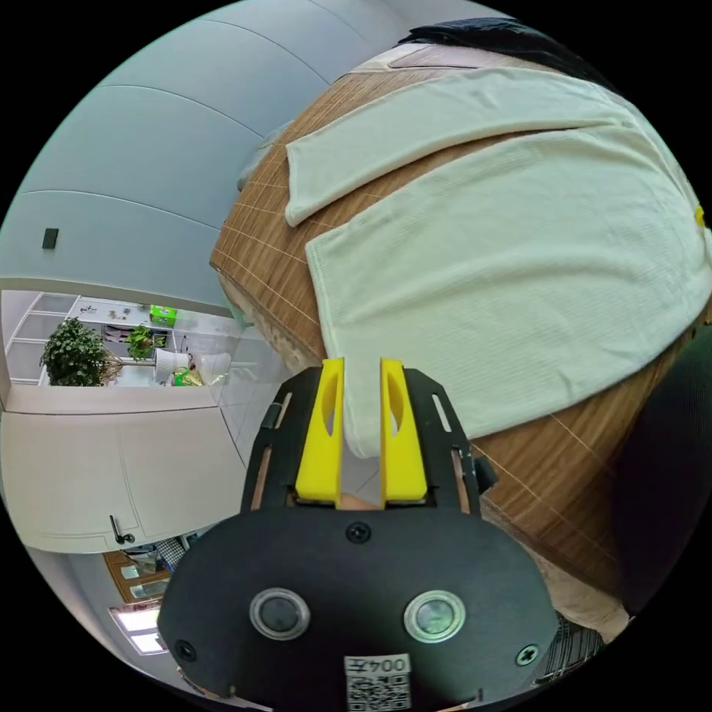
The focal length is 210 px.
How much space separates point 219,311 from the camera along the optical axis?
3.792 ft

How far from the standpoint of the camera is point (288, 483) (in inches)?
2.38

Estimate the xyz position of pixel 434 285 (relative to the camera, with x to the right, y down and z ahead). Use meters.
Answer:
(0.078, -0.071, 0.199)

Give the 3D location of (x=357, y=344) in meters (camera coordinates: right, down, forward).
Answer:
(0.002, -0.013, 0.243)

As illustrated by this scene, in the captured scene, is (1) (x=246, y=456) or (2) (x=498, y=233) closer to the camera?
(2) (x=498, y=233)

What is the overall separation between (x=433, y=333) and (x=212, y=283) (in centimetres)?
128.2

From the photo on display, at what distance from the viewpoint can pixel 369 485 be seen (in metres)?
0.86

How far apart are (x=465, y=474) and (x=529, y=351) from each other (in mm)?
153

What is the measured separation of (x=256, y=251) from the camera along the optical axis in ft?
1.23

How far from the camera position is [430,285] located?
0.20 meters

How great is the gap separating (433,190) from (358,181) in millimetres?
120

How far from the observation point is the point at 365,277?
0.24 meters

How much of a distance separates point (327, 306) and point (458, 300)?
0.507ft

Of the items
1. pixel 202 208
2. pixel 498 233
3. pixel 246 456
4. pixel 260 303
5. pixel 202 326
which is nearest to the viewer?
pixel 498 233

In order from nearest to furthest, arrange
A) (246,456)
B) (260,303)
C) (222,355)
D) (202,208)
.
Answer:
(260,303)
(202,208)
(246,456)
(222,355)

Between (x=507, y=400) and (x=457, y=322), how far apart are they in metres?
0.09

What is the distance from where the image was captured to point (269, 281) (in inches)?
13.50

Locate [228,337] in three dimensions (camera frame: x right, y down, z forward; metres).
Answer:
(-1.113, -0.171, 1.685)

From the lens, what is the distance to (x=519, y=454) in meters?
0.15

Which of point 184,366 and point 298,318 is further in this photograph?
point 184,366

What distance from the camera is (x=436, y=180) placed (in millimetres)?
192

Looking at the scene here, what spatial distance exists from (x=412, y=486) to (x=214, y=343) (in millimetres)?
2346

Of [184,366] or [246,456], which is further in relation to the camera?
[184,366]
